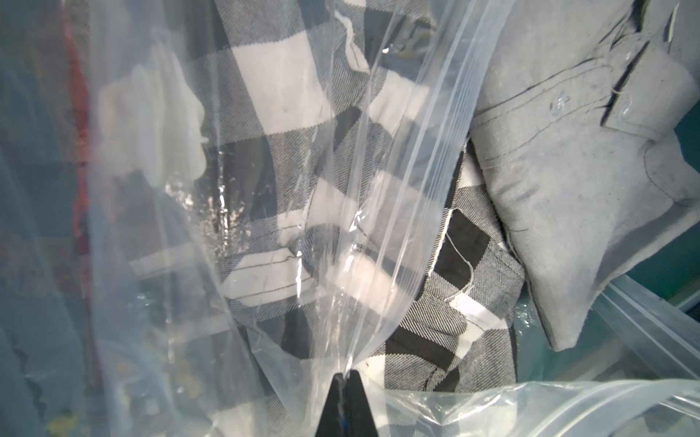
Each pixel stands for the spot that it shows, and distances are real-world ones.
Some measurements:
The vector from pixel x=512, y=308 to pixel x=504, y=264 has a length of 0.028 meters.
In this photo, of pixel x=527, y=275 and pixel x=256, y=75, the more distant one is pixel x=527, y=275.
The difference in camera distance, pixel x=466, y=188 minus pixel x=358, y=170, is 0.028 meters.
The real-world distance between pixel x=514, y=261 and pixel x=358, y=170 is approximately 0.118 meters.
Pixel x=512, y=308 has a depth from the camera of 0.155 meters.
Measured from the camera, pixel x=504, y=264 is 0.152 meters away.
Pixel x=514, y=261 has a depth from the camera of 0.155 meters.
